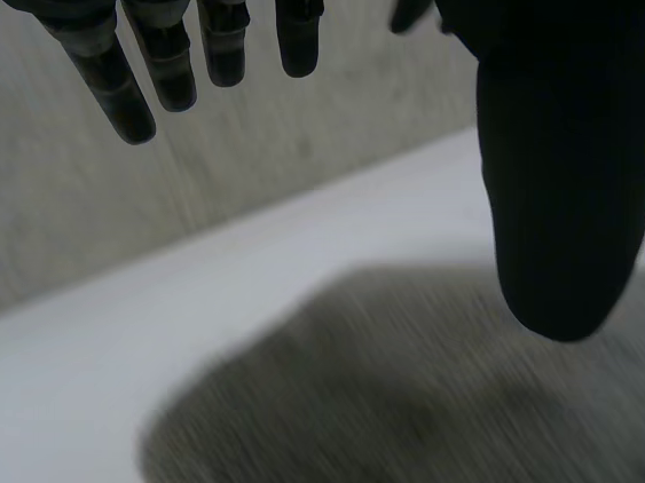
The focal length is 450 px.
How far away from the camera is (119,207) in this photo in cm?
61.6

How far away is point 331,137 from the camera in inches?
29.52

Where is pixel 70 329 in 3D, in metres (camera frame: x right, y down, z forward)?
(-0.262, 0.091, 0.458)

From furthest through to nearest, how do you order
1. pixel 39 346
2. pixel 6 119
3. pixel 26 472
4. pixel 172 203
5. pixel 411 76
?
pixel 411 76 > pixel 172 203 > pixel 6 119 > pixel 39 346 > pixel 26 472

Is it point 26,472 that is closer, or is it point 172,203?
point 26,472

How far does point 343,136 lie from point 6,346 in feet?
1.81

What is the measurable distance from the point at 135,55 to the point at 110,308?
1.093ft

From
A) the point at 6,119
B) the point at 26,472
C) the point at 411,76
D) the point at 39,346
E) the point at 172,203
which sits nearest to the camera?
the point at 26,472

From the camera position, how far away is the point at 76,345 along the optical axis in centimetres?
41.7

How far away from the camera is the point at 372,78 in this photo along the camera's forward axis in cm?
76.5

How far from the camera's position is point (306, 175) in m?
0.74

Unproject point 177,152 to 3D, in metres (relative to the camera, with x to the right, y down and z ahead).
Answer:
(-0.207, -0.127, 0.638)

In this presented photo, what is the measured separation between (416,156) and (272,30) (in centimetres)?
32.0

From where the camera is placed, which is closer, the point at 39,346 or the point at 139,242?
the point at 39,346

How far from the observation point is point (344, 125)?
0.76 m

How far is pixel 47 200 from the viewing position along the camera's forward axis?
0.57 meters

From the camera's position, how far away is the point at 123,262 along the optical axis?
62.9cm

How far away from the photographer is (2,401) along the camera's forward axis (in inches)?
13.91

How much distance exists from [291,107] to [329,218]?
21.7 cm

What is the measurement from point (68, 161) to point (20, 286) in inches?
6.89

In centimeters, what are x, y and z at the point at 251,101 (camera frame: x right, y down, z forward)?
(-10.7, -21.1, 67.6)

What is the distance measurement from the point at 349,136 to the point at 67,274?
480mm

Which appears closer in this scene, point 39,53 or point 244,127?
point 39,53
